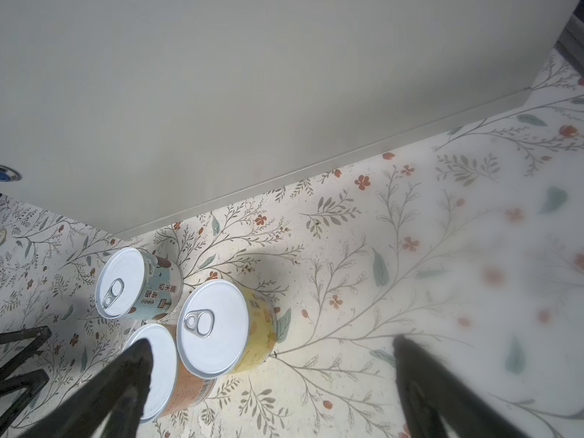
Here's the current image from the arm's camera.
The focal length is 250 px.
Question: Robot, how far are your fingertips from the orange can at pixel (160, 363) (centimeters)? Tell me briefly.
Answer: I'd put it at 18 centimetres.

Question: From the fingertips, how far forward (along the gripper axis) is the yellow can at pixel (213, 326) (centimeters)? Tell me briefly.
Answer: 9 centimetres or so.

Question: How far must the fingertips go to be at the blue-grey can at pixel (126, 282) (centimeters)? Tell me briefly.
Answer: 25 centimetres from the fingertips.

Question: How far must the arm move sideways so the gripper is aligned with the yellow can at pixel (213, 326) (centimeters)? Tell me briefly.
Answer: I'd say 5 centimetres to the left.

